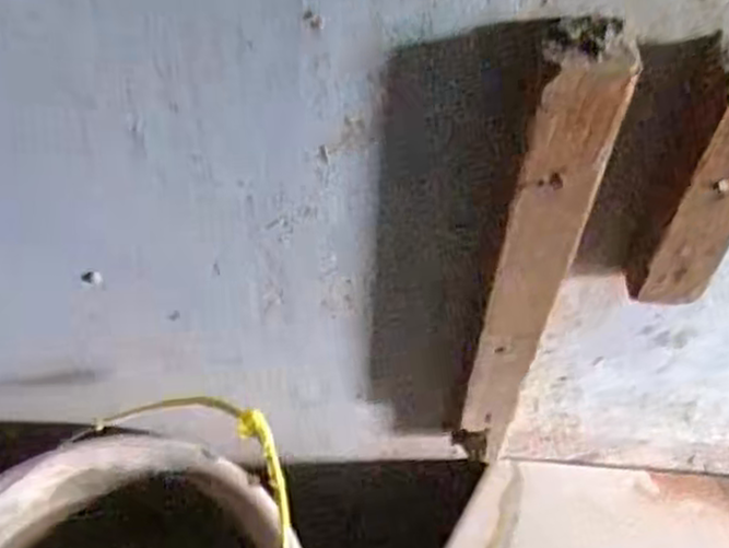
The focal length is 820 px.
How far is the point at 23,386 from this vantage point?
1.927ft

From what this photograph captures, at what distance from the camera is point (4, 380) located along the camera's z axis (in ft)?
1.908

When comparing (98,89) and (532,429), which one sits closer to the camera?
(98,89)

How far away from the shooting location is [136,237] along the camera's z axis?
455mm

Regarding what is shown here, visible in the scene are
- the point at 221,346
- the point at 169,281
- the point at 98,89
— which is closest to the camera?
the point at 98,89

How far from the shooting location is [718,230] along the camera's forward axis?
383 millimetres

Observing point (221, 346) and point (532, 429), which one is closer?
point (221, 346)

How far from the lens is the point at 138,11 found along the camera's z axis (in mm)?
336

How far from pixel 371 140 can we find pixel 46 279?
9.16 inches

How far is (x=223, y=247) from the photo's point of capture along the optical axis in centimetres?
45.3

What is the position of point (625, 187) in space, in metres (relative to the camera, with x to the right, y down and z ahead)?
(0.128, -0.042, 0.398)

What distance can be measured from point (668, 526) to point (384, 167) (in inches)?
14.66

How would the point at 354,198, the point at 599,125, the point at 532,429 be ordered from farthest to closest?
the point at 532,429
the point at 354,198
the point at 599,125

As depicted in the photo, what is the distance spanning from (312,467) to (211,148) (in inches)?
13.79

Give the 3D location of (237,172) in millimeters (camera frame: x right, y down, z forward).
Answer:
(-63, -51, 408)

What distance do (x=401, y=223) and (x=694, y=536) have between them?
1.135ft

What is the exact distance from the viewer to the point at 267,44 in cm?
34.4

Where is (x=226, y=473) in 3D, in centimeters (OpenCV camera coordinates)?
(-10.3, 14.9, 61.4)

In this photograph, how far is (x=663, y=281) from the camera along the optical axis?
414mm

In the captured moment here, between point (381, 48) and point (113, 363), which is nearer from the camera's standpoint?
point (381, 48)

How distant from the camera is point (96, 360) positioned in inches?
21.83

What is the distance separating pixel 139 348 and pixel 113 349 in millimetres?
19

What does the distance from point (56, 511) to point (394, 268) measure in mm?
367
